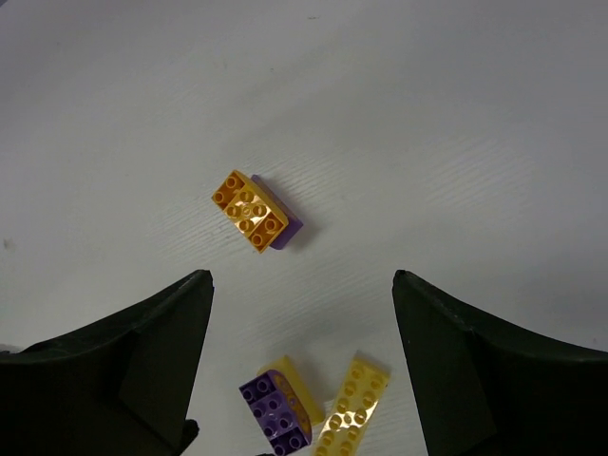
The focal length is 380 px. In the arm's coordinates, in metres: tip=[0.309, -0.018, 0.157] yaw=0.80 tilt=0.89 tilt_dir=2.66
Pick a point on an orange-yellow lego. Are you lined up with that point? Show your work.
Orange-yellow lego: at (241, 199)
Where the gripper would land, going straight down: (370, 249)
Gap right in the image: about -0.091 m
Gap up in the image: about 0.040 m
Image right, in the arm's axes = (cos(yaw), sin(yaw)) = (cos(0.80), sin(0.80)) = (0.697, 0.717)
Image up, in the arm's axes = (-sin(yaw), cos(yaw)) = (-0.717, 0.697)
Move = gap right * image right + gap up * image up = -0.091 * (0.697, 0.717) + 0.040 * (-0.717, 0.697) = (-0.092, -0.037) m
Goal = tip + move = (0.309, -0.018) + (-0.092, -0.037) = (0.217, -0.055) m
Distance to move = sqrt((-0.092)^2 + (-0.037)^2) = 0.099 m
Lined up (within 0.02 m)? 0.099 >= 0.02, so no
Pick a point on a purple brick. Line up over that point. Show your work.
Purple brick: at (288, 233)
Where the gripper would land, going straight down: (370, 249)
Gap right in the image: about -0.064 m
Gap up in the image: about 0.013 m
Image right, in the arm's axes = (cos(yaw), sin(yaw)) = (cos(0.80), sin(0.80)) = (0.697, 0.717)
Image up, in the arm's axes = (-sin(yaw), cos(yaw)) = (-0.717, 0.697)
Move = gap right * image right + gap up * image up = -0.064 * (0.697, 0.717) + 0.013 * (-0.717, 0.697) = (-0.054, -0.037) m
Goal = tip + move = (0.309, -0.018) + (-0.054, -0.037) = (0.255, -0.055) m
Distance to move = sqrt((-0.054)^2 + (-0.037)^2) = 0.065 m
Lined up before moving (within 0.02 m)? 0.065 >= 0.02, so no
